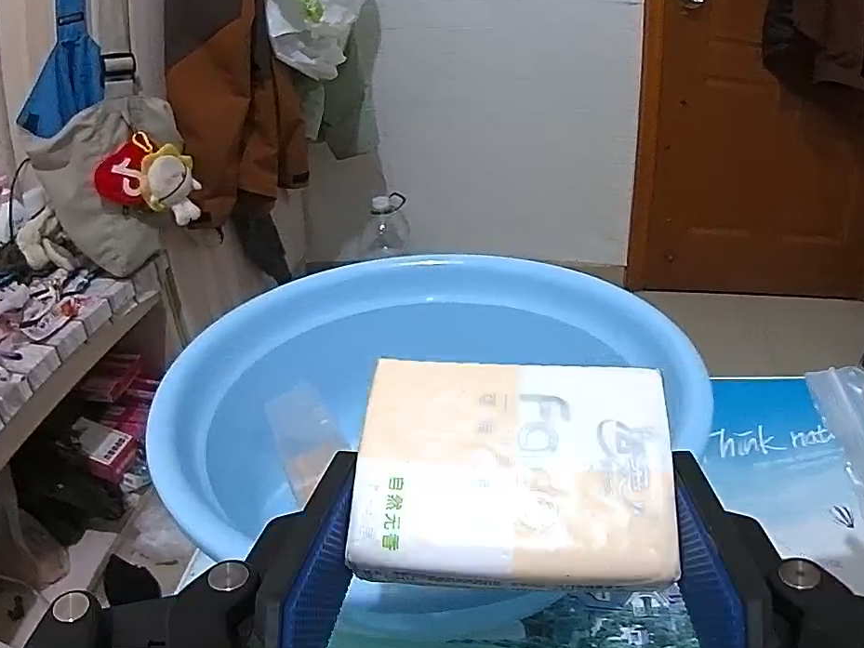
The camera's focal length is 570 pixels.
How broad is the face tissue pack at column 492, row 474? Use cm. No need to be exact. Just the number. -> 6
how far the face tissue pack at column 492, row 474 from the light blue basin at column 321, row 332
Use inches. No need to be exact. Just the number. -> 10
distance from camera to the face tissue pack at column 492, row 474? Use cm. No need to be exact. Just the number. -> 10
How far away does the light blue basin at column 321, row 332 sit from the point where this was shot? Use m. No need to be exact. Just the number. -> 0.34
